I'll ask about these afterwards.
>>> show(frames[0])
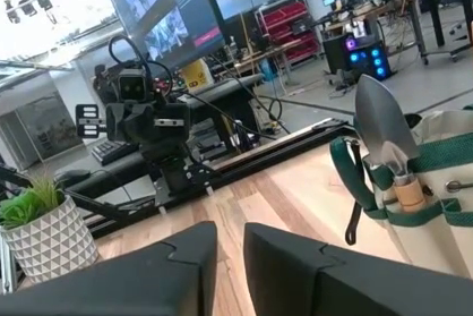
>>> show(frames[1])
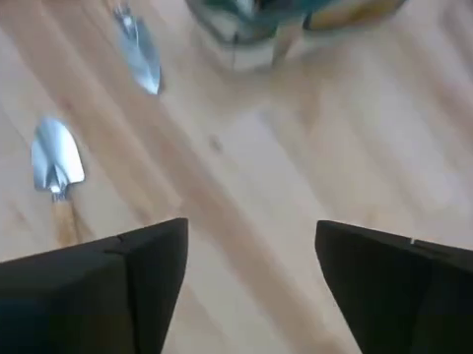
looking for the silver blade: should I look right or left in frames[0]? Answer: right
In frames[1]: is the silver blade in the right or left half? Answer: left
